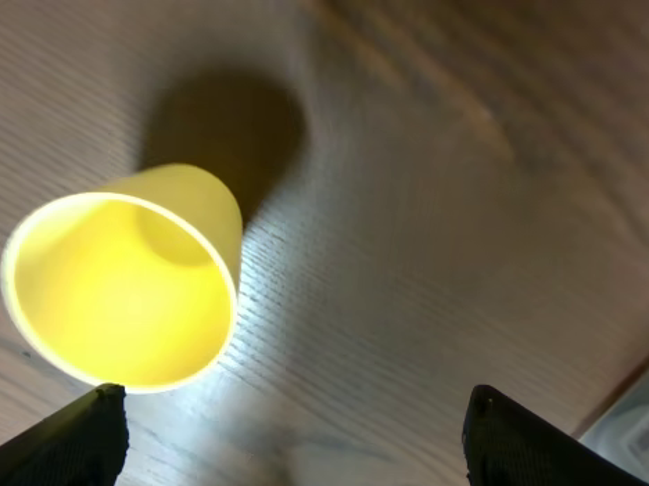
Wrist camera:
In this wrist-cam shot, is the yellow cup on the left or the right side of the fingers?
Left
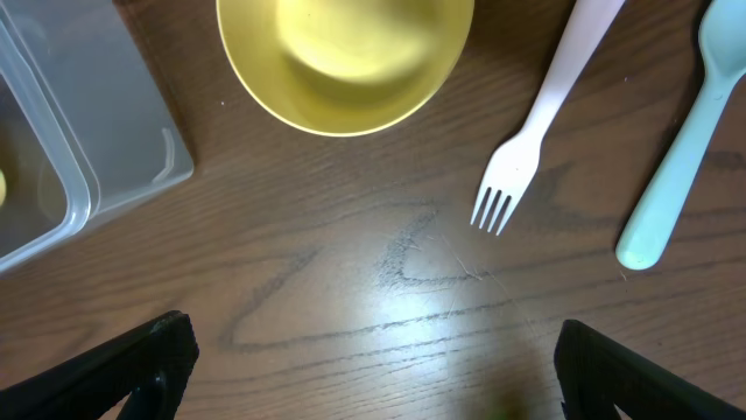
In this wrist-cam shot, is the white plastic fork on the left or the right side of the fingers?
Right
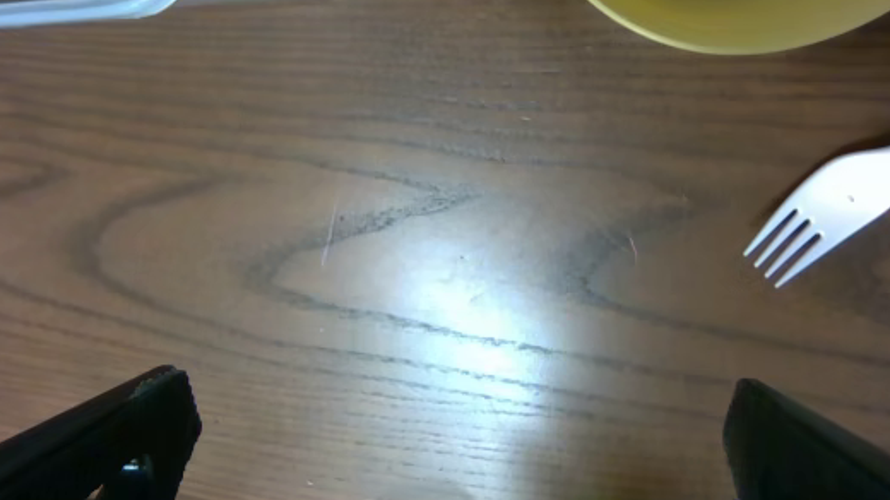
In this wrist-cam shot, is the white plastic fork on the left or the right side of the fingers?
Right
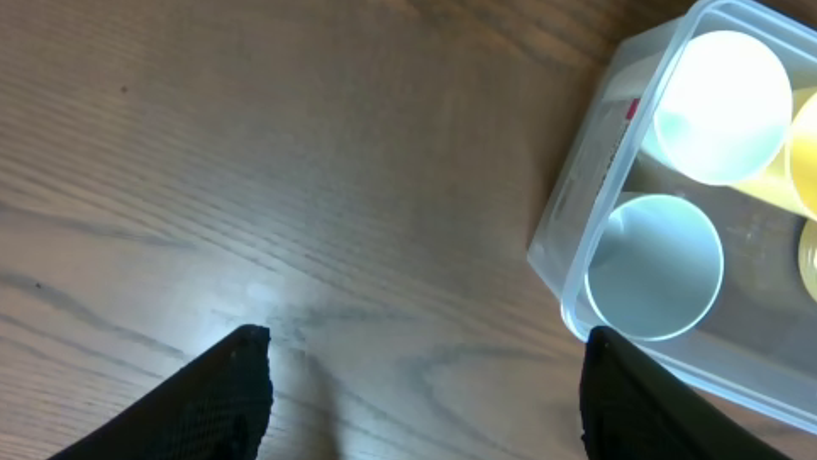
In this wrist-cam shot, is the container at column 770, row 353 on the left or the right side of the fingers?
Right
